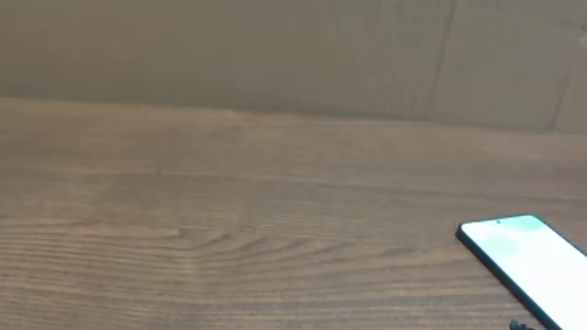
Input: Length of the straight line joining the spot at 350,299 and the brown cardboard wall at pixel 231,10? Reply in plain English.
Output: The distance separating the spot at 350,299 and the brown cardboard wall at pixel 231,10 is roughly 37.9 cm.
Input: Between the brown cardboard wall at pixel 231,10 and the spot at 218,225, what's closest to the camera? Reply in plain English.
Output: Depth-wise, of the brown cardboard wall at pixel 231,10 and the spot at 218,225, the nearer is the spot at 218,225.
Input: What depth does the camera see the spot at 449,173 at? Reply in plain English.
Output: In this image, the depth of the spot at 449,173 is roughly 51.9 cm.
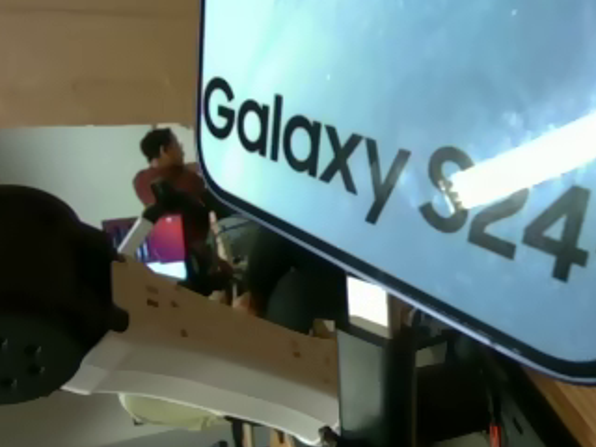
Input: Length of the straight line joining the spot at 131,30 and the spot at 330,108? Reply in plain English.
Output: The distance separating the spot at 131,30 and the spot at 330,108 is roughly 75.7 cm.
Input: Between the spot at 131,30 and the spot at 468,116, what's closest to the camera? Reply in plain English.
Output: Depth-wise, of the spot at 131,30 and the spot at 468,116, the nearer is the spot at 468,116.
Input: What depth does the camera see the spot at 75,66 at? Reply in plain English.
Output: In this image, the depth of the spot at 75,66 is roughly 77.9 cm.
